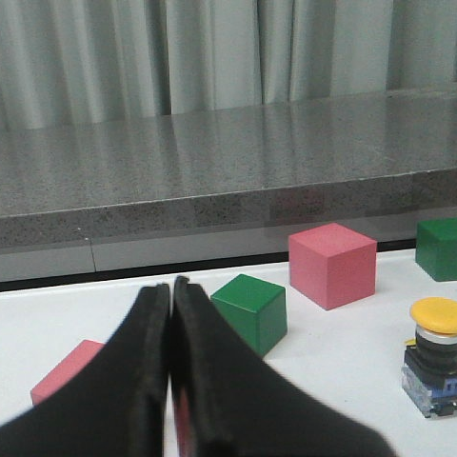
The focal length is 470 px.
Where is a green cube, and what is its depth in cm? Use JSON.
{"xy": [250, 304], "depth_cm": 39.7}
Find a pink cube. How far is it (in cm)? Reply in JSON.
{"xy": [333, 257], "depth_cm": 44.4}
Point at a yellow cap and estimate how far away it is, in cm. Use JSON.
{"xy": [446, 316], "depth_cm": 31.5}
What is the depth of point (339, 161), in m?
0.60
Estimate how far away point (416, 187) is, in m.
0.53
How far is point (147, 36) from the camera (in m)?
1.09
